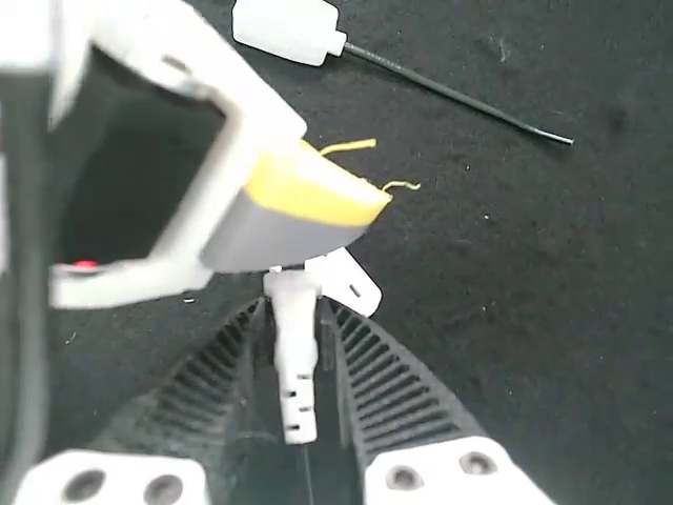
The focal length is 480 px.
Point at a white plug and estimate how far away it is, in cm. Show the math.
Location: (296, 31)
Edges: (233, 33), (344, 33)
Apparent span = 344 - 233 = 111 px
Actual span ≈ 5.8 cm
Distance = focal length · actual span / apparent span = 480 · 5.8 / 111 = 25.1 cm
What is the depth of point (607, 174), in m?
0.254
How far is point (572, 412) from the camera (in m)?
0.209
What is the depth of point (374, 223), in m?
0.229
